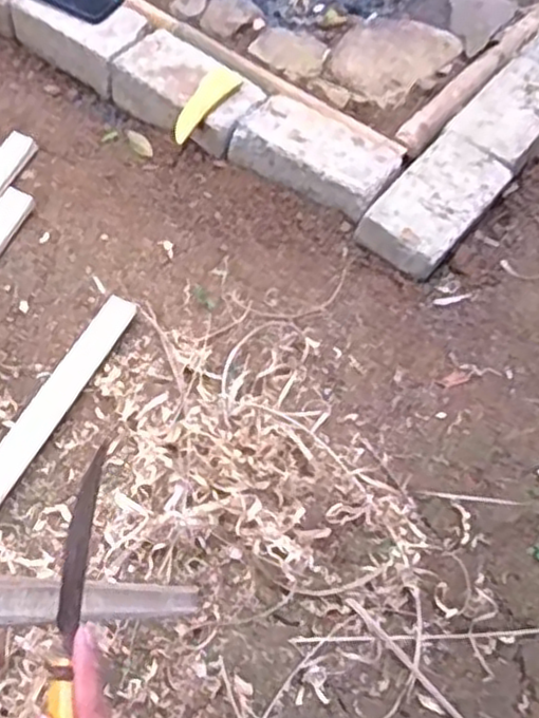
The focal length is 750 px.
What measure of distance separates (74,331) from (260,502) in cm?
33.5

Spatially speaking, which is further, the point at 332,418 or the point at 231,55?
the point at 231,55

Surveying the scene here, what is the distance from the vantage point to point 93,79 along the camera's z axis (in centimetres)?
113.0

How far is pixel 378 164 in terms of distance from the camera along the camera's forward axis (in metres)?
1.015

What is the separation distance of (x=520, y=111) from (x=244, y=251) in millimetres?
430

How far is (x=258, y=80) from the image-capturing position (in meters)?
1.126

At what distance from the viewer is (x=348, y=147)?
3.359ft

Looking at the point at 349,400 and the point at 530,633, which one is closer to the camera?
the point at 530,633

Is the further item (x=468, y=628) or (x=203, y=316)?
(x=203, y=316)

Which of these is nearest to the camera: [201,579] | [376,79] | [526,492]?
[201,579]

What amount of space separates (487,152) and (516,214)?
9.0 centimetres

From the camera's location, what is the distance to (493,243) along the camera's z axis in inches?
40.73

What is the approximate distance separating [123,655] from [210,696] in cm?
9.5

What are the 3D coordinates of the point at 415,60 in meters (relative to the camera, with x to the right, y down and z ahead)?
(0.204, -0.424, 1.178)

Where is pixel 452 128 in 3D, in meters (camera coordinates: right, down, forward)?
(0.240, -0.304, 1.090)

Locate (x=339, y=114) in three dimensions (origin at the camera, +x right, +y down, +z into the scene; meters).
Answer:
(0.090, -0.329, 1.092)

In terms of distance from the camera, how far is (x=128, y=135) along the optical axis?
1097 millimetres

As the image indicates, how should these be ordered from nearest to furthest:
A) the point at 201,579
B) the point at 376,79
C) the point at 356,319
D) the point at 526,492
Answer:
the point at 201,579 < the point at 526,492 < the point at 356,319 < the point at 376,79

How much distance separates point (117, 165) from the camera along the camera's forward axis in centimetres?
107.6

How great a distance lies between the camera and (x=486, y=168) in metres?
1.051

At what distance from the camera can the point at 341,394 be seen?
2.879 feet

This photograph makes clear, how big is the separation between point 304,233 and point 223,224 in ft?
0.352

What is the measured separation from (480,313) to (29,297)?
1.842ft
